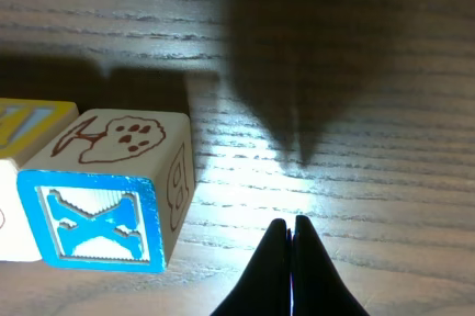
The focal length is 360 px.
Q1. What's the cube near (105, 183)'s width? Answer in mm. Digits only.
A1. 42

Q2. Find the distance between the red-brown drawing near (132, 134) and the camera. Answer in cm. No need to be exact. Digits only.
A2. 9

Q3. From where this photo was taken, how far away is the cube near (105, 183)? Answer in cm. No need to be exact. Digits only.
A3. 7

